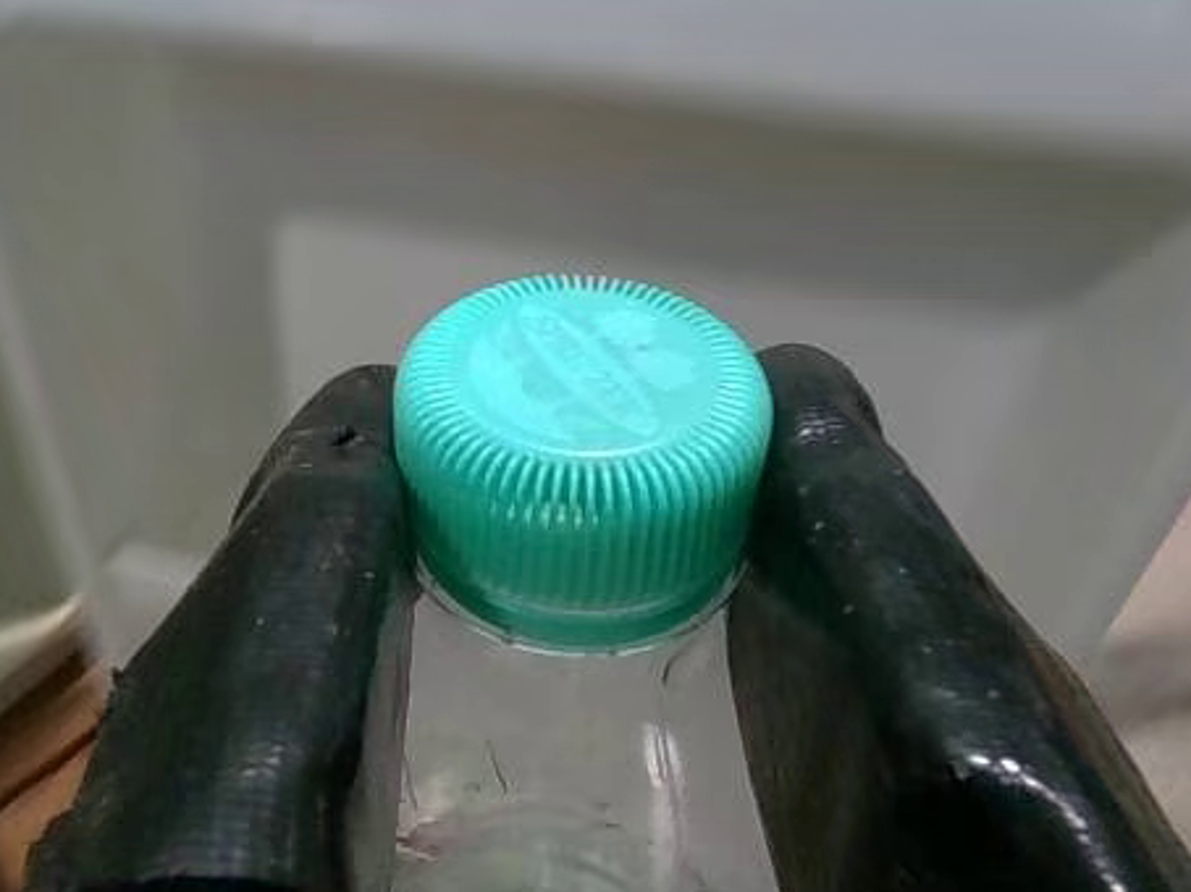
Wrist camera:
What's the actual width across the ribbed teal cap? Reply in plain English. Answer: The ribbed teal cap: about 2.8 centimetres.
